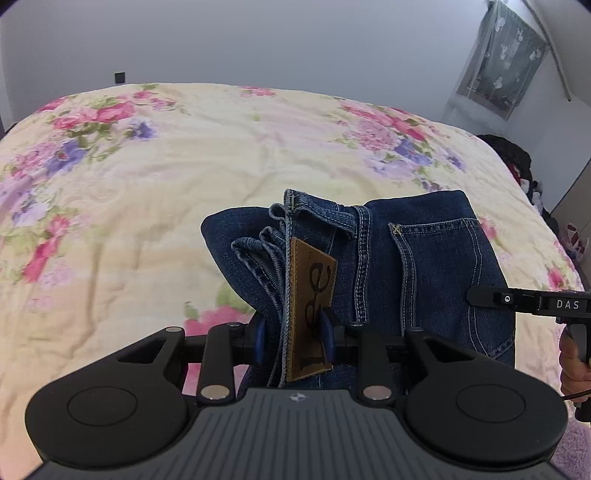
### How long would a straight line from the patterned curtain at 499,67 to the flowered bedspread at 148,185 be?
Looks like 2.71 m.

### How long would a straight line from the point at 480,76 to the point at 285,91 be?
Looks like 2.07 m.

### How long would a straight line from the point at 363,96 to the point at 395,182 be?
Looks like 1.60 m.

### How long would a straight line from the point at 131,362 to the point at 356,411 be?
Looks like 0.07 m.

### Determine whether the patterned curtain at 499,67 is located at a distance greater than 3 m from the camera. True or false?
False.

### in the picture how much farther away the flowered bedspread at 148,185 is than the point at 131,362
Estimated 0.31 m.

